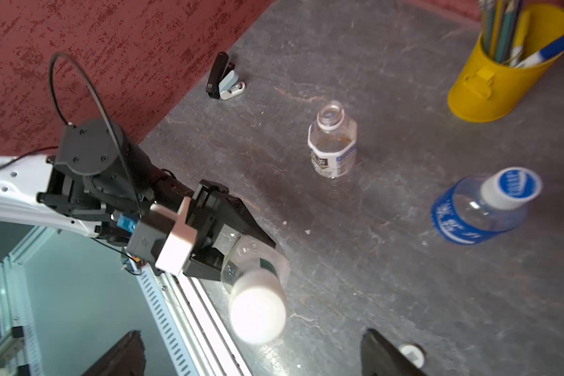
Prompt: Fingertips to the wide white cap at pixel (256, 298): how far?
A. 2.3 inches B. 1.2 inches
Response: A

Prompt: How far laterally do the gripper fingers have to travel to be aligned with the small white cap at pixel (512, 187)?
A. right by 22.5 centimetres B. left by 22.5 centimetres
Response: A

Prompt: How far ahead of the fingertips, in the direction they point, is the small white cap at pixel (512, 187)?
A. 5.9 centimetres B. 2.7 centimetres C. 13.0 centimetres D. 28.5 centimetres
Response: C

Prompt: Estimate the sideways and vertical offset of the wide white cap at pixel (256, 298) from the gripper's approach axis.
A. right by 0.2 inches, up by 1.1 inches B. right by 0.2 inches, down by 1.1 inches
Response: B

